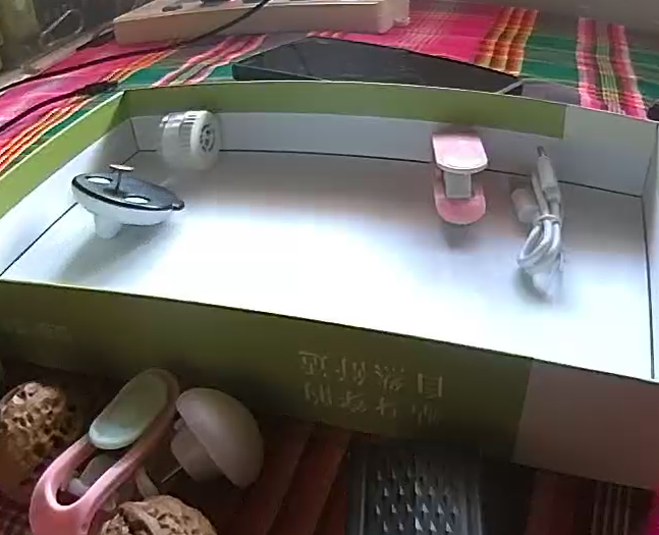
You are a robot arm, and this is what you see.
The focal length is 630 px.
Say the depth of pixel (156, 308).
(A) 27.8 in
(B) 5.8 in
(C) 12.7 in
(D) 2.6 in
(B) 5.8 in
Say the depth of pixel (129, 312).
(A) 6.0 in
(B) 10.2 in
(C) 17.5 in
(A) 6.0 in
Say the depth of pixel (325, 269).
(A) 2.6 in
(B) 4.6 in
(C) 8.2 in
(C) 8.2 in
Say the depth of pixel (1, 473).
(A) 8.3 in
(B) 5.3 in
(B) 5.3 in
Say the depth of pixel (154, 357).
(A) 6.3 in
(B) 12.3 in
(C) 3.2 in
(A) 6.3 in
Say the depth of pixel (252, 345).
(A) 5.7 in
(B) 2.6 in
(A) 5.7 in
